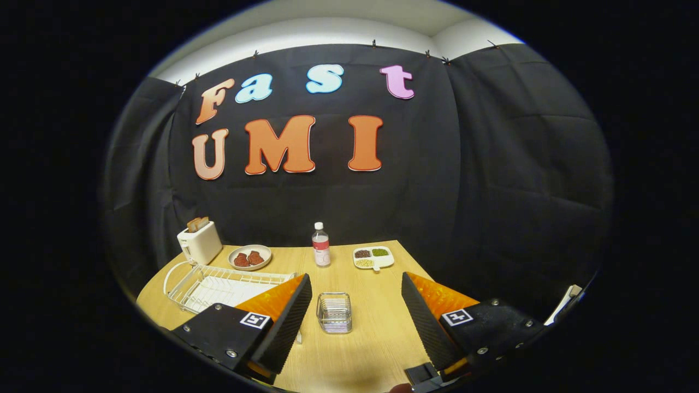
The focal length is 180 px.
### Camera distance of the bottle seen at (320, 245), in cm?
Roughly 58.4 centimetres.

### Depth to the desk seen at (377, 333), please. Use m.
The camera is 0.299 metres from the desk seen at (377, 333).

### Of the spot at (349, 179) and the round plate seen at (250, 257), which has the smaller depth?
Pretty sure it's the round plate seen at (250, 257).

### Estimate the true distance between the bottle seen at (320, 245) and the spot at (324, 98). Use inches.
approx 28.4 inches

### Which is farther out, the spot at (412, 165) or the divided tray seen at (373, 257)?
That would be the spot at (412, 165).

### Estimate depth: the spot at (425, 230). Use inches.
It's 34.7 inches away.

